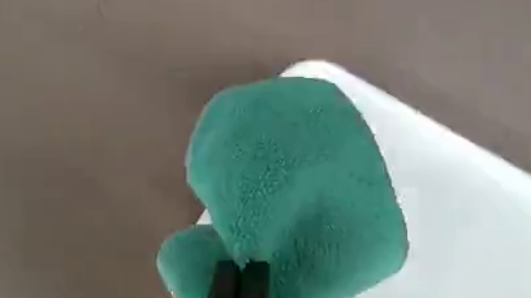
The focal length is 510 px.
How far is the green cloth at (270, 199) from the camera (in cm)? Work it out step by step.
True size ~ 7.3 cm
Opposite edges: (188, 184), (403, 224)
Size in the image = sqrt((403 - 188)**2 + (224 - 184)**2) = 219 px
Distance from the camera = focal length * true size / size in the image = 510 * 7.3 / 219 = 17.0 cm
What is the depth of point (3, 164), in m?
0.424
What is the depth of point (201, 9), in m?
0.384
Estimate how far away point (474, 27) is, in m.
0.344
